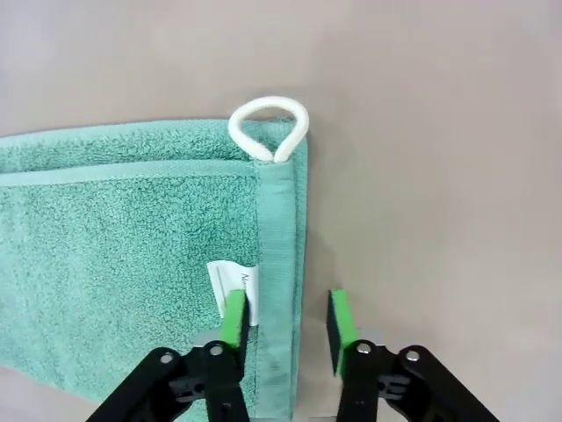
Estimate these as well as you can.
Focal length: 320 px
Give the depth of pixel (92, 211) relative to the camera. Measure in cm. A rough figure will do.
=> ~15 centimeters.
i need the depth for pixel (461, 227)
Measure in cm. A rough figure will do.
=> ~14 centimeters.
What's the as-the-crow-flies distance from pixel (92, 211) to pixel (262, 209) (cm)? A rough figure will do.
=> ~9 centimeters.
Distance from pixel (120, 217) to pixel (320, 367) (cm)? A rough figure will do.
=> ~14 centimeters.
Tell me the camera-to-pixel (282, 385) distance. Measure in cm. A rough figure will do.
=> ~16 centimeters.
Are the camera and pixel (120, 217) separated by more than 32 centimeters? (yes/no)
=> No.
